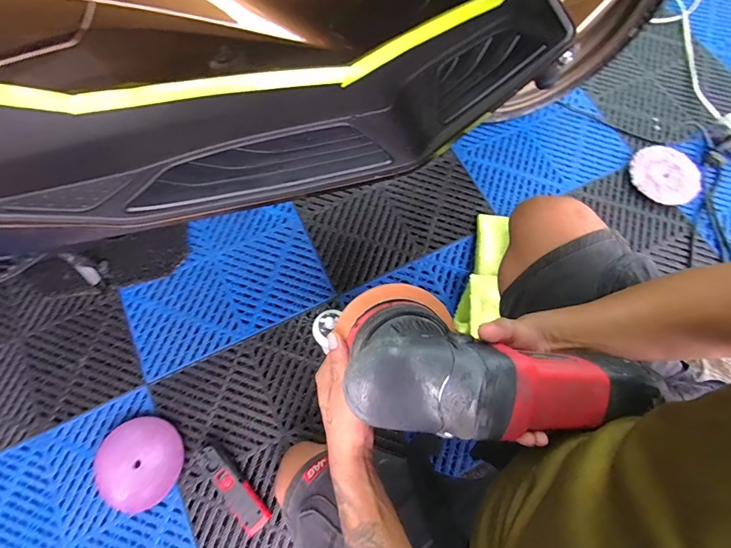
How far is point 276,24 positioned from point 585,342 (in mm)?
478

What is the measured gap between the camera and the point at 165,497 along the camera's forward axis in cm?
68.5

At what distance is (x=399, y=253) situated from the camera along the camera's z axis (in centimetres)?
85.0

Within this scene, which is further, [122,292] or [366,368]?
[122,292]

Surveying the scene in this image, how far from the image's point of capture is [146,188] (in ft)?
1.726

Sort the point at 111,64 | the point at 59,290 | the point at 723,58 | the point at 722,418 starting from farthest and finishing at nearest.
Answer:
the point at 723,58 → the point at 59,290 → the point at 111,64 → the point at 722,418

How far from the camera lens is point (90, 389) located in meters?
0.742

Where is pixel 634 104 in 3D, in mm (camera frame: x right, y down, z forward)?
(681, -429, 987)

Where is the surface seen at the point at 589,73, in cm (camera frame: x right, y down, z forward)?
(48.5, -43.5, 84.5)

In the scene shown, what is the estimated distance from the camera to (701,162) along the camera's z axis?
92.4cm

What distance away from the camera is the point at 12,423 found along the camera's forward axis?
72.4 centimetres

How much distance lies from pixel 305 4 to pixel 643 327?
0.488 m

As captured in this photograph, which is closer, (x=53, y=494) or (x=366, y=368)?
(x=366, y=368)

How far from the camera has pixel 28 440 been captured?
72.0cm

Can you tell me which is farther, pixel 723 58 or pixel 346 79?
pixel 723 58

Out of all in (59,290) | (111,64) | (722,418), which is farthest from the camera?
(59,290)

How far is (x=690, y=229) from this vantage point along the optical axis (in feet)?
2.870

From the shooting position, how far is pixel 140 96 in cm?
43.8

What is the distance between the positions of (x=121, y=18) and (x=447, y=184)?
0.678 m

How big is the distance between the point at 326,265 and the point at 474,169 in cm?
41.5

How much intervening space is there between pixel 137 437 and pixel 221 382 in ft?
0.543

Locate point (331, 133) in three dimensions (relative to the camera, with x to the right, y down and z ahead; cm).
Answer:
(-5.2, -21.9, 60.6)

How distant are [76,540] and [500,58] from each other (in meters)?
0.996
